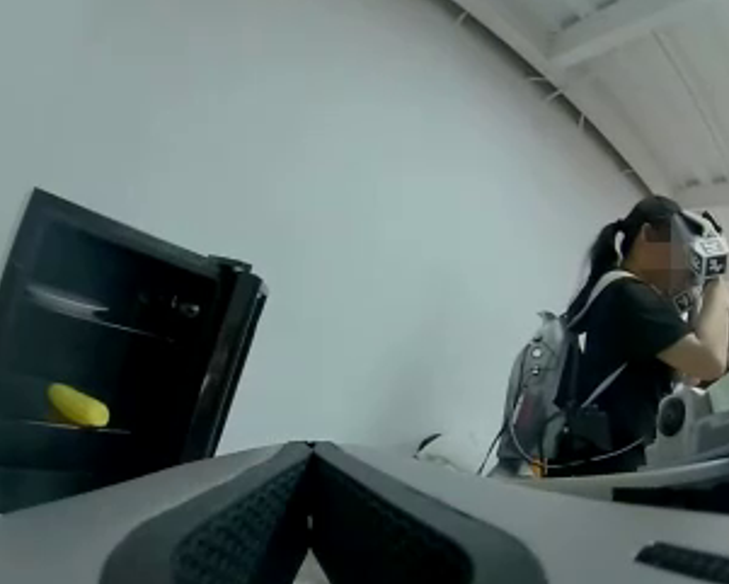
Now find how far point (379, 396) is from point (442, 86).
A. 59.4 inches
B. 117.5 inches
A.
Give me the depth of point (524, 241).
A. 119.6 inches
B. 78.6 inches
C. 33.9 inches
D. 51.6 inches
B.
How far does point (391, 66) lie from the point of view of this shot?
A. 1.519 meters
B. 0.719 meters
A.
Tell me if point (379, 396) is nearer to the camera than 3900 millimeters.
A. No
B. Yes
B.
